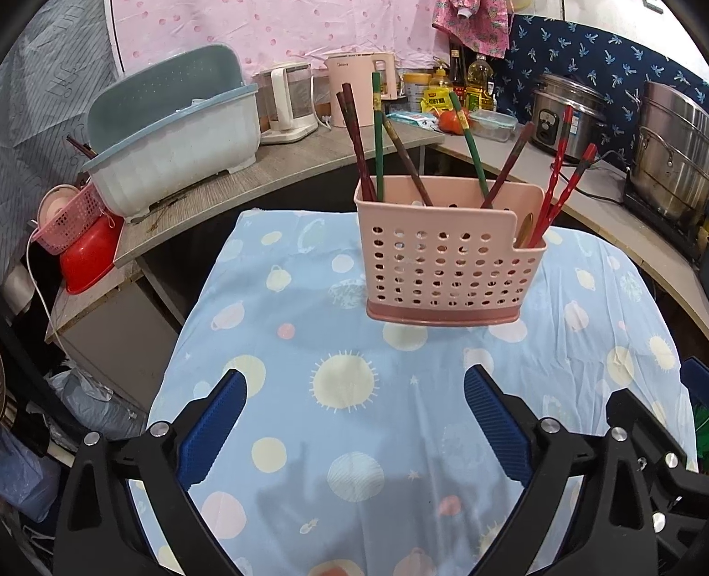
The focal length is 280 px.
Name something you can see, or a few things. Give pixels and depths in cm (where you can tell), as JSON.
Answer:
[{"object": "blue-white dish bin", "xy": [170, 143], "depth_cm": 39.9}, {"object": "red basin", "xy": [86, 261]}, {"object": "grey counter", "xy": [280, 160], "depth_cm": 56.3}, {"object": "blue patterned cloth", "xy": [352, 429], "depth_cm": 23.3}, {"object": "pink perforated utensil holder", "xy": [449, 261], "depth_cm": 24.5}]

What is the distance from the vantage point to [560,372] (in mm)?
238

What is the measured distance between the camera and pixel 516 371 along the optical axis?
0.824ft

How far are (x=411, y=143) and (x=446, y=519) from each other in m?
0.70

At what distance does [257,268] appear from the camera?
38.0 cm

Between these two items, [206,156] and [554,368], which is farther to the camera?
[206,156]

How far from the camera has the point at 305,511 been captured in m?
0.18

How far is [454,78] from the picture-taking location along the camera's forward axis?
80.0cm

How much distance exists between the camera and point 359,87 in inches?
25.05

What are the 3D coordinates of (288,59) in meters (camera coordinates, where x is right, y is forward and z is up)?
(-0.199, 0.619, 0.688)

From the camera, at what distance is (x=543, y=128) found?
58.8cm

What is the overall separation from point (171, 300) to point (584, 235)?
33.15 inches

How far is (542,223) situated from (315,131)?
2.300ft

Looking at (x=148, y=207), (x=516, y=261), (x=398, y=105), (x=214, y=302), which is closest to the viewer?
(x=516, y=261)

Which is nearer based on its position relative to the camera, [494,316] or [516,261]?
[516,261]

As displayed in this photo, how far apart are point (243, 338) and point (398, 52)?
3.679 feet

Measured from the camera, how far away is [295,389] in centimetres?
26.5

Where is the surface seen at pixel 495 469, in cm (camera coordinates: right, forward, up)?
(12.5, 18.8, -16.1)
